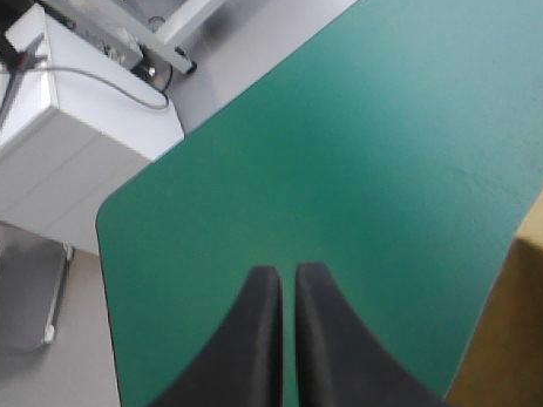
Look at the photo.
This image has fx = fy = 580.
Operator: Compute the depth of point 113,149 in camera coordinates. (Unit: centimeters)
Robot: 156.5 centimeters or so.
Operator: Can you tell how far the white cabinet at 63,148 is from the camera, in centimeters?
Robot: The camera is 149.9 centimeters from the white cabinet at 63,148.
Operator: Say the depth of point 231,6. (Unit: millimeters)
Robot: 2351 millimeters or so.
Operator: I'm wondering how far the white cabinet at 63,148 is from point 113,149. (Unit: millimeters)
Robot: Somewhere around 126 millimeters.
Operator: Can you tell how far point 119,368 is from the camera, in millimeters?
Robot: Point 119,368 sits about 619 millimeters away.
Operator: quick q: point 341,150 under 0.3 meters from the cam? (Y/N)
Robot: N
